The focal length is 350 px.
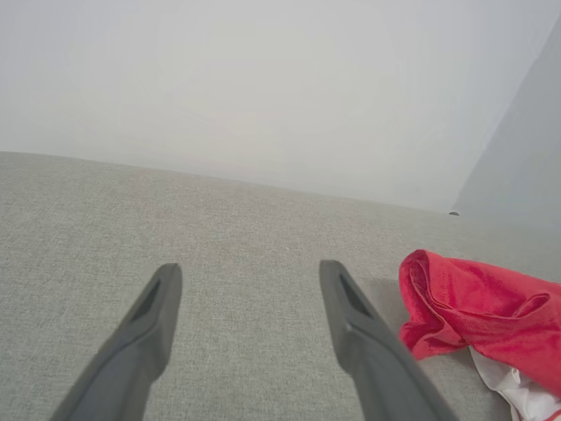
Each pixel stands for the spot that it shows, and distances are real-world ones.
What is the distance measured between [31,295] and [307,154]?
0.548 meters

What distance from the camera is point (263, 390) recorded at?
0.228 meters

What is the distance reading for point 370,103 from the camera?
66.8cm

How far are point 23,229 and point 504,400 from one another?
0.432 metres

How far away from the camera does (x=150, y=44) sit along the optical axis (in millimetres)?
563

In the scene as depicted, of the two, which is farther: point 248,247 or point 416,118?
point 416,118

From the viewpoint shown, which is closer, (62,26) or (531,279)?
(531,279)

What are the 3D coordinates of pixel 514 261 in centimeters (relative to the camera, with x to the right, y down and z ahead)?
(29.7, 6.4, 45.4)

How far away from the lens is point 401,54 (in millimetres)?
628

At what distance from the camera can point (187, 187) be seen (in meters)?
0.442

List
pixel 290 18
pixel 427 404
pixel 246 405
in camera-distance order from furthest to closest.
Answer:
pixel 290 18 > pixel 246 405 > pixel 427 404

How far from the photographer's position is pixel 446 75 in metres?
0.657

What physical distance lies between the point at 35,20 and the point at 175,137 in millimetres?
287

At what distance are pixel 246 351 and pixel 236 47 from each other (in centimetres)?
51.2

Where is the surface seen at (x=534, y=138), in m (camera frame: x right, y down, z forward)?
(0.528, -0.150, 0.744)

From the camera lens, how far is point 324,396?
235mm

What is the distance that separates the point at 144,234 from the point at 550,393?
353mm

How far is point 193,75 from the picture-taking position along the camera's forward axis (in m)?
0.598

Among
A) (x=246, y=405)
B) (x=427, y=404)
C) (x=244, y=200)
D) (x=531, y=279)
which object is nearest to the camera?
(x=427, y=404)

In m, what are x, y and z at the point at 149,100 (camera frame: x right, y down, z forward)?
(-0.238, -0.199, 0.608)

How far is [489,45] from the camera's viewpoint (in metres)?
0.638

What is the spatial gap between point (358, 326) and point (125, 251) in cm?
27.7

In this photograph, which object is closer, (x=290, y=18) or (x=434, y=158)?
(x=290, y=18)
